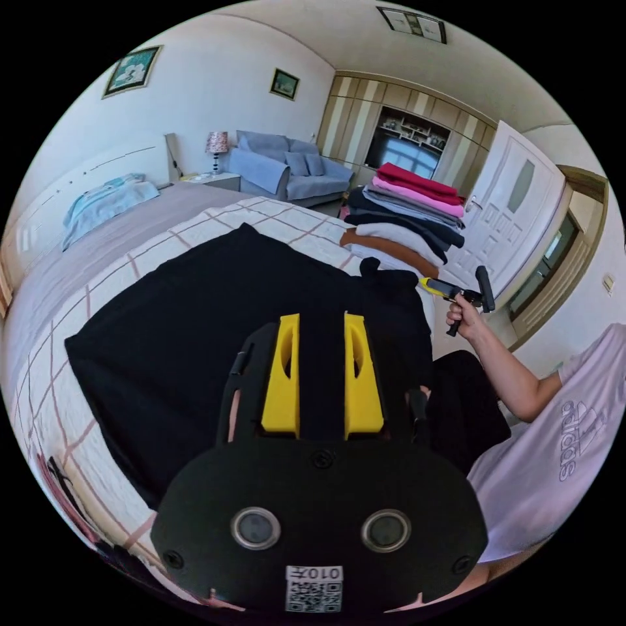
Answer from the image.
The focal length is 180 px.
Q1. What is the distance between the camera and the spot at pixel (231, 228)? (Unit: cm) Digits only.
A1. 60.2

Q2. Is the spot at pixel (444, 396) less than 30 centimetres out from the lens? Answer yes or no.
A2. no

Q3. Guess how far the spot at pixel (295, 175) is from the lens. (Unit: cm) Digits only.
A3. 217.2

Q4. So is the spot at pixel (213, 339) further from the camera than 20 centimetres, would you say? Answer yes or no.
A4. yes

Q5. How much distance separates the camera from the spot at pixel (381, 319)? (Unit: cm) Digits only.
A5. 40.8

